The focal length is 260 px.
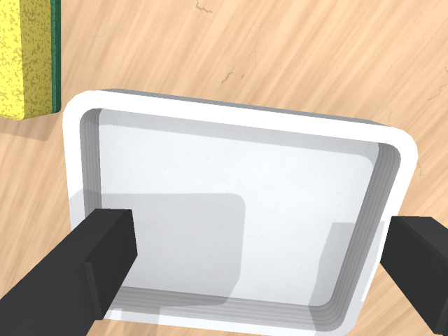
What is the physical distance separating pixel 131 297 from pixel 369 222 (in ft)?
0.46

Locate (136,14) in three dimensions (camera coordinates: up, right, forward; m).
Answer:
(0.068, -0.039, 0.115)

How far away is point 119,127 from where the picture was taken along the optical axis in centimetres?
12.9

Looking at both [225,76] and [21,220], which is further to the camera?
[21,220]

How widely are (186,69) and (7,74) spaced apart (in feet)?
0.23

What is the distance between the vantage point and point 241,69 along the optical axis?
12.2 centimetres

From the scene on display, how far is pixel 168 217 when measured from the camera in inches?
5.71

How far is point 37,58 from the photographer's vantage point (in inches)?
4.18

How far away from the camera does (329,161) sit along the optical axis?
0.13 meters

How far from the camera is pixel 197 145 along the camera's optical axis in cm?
13.1

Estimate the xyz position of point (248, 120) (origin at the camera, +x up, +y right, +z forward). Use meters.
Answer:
(0.020, 0.010, 0.110)

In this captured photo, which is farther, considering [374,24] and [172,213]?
[172,213]

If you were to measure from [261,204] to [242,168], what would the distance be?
0.02 metres

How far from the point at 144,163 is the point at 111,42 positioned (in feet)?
0.19

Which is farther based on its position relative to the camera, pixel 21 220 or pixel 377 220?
pixel 21 220

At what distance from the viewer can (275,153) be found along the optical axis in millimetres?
132

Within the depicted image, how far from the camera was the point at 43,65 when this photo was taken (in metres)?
0.11

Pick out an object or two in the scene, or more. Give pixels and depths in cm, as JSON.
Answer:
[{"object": "tray", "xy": [238, 208], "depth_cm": 14.3}]
